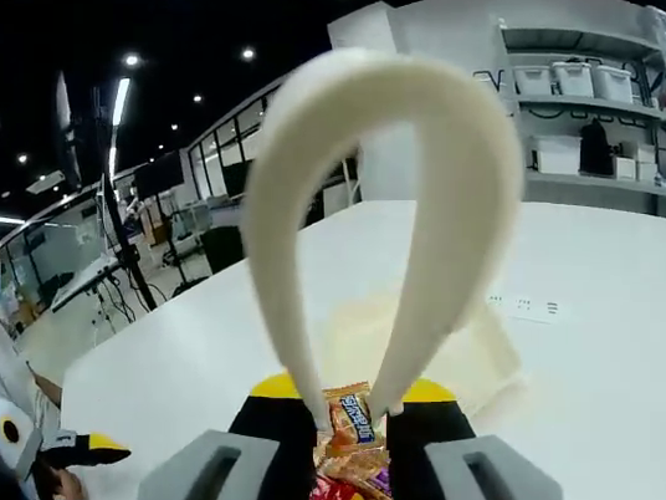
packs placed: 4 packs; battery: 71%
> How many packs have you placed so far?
4 packs
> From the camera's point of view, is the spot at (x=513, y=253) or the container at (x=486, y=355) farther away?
spot at (x=513, y=253)
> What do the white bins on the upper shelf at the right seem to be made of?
Plastic
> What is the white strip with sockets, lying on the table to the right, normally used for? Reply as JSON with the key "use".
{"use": "supplying power to electrical devices"}
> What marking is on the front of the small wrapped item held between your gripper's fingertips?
Printed lettering
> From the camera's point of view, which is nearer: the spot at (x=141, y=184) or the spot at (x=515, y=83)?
spot at (x=515, y=83)
